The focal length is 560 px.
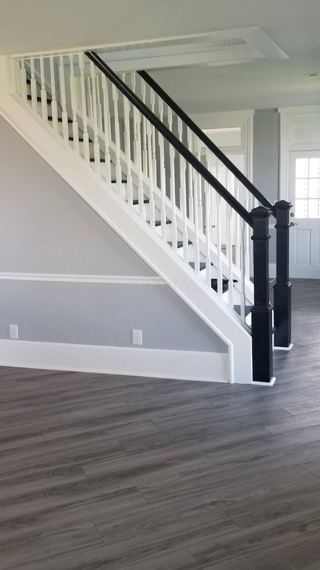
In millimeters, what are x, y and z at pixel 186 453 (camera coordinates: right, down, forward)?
(142, 902, 3005)

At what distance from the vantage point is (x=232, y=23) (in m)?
3.41

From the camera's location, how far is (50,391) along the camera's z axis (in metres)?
4.02

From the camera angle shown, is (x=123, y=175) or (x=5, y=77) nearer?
(x=5, y=77)

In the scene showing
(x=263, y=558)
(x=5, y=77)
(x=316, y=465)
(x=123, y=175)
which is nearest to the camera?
(x=263, y=558)

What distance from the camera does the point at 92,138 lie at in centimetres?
498

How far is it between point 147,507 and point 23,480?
0.69 metres

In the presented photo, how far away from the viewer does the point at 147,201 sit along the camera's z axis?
489 centimetres

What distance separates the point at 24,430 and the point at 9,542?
1121mm

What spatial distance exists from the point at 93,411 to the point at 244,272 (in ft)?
4.72

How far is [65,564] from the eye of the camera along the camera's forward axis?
214cm

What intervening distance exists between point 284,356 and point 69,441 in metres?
2.06

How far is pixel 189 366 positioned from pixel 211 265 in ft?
4.12

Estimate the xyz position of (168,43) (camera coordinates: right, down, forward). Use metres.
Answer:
(0.06, -1.64, 3.81)

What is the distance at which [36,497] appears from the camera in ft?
8.67

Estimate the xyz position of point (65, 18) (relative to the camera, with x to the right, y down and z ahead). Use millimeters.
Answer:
(-541, -1517, 3215)

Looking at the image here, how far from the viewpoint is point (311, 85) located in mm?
5833

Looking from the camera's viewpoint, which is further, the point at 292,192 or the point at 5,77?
the point at 292,192

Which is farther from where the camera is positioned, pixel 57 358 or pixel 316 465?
pixel 57 358

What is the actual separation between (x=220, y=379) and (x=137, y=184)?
5.95 ft

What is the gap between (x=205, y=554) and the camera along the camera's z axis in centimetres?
216

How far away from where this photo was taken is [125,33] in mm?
3551

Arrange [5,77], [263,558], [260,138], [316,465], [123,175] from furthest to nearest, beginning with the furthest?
1. [260,138]
2. [123,175]
3. [5,77]
4. [316,465]
5. [263,558]
